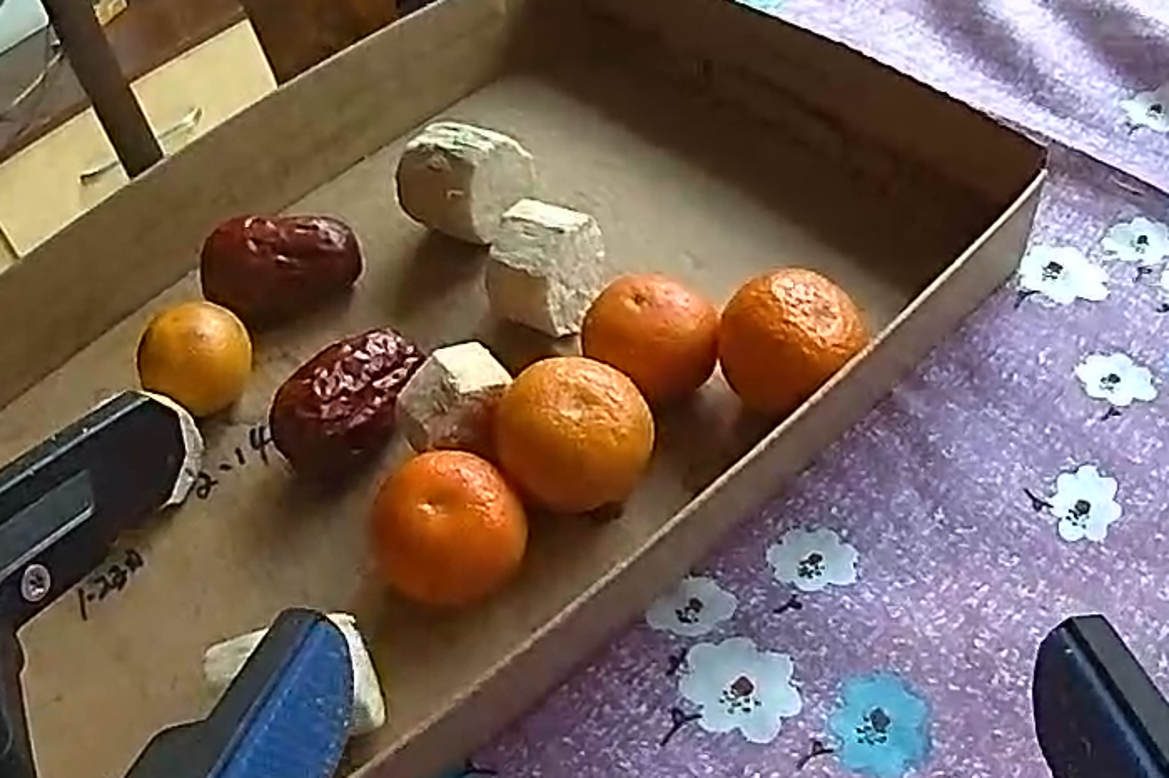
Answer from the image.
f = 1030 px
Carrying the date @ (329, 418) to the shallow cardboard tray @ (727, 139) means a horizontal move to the right in the frame.
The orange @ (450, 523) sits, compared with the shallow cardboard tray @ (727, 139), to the left in the photo.
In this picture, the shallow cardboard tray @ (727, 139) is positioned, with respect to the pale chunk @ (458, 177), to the right.
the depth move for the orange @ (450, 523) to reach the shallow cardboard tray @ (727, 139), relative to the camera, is farther
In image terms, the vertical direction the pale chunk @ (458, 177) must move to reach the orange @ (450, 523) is down.
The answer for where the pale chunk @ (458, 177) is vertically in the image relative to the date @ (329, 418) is up.
